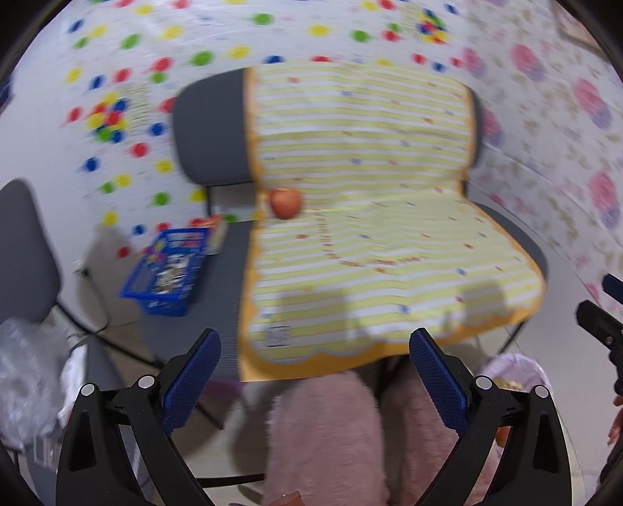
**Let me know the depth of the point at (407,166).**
53.3 centimetres

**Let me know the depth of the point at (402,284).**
34.6 centimetres

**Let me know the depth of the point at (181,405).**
6.4 centimetres

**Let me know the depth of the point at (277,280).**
37.1 centimetres

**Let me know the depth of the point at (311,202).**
55.7 centimetres

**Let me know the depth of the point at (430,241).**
42.1 centimetres

